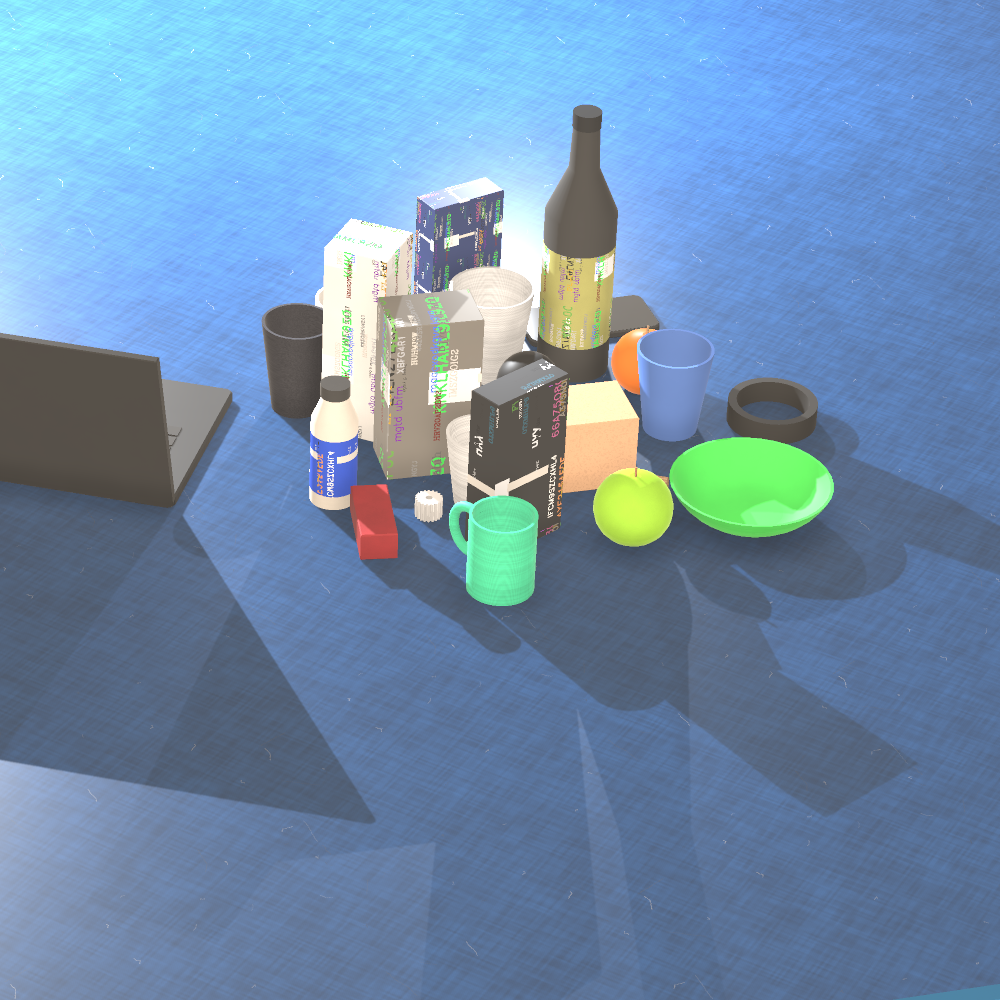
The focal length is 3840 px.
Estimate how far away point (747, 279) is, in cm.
424.5
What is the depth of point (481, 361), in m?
3.82
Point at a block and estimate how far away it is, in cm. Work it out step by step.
Pixel: (373, 522)
Edges: (353, 526), (393, 517)
Size in pixels = sqrt((393 - 353)^2 + (526 - 517)^2) = 41 px
True size: about 4.1 cm
Depth = focal length * true size / size in pixels = 3840 * 4.1 / 41 = 384.0 cm
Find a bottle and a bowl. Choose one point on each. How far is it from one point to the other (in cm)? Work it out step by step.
Bottle: pixel (333, 445), depth: about 377.8 cm
Bowl: pixel (751, 486), depth: about 388.1 cm
Gap in the image plane: about 42.0 cm
Depth gap = 388.1 - 377.8 = 10.3 cm
Straight-line distance = sqrt(gap in the image plane^2 + depth gap^2) = sqrt(42.0^2 + 10.3^2) = 43.2 cm
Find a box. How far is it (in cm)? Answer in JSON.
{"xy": [520, 440], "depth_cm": 370.2}
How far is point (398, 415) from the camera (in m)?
3.83
